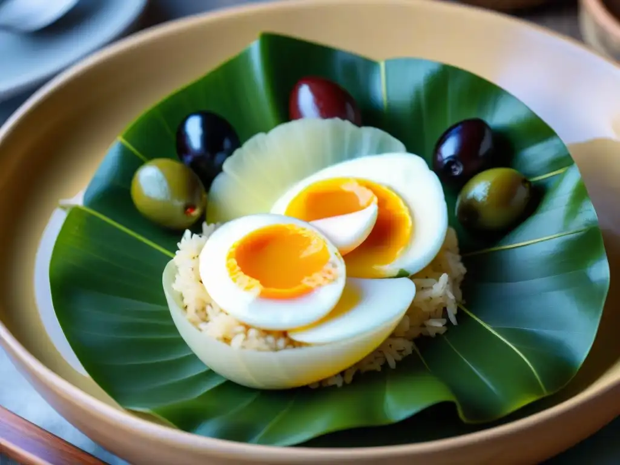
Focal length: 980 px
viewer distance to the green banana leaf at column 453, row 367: 30.4 centimeters
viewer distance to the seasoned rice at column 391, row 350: 30.6 centimeters
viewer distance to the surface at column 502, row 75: 37.9 centimeters
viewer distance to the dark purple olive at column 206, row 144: 34.6 centimeters
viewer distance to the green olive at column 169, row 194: 33.3 centimeters
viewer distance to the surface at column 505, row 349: 30.5 centimeters
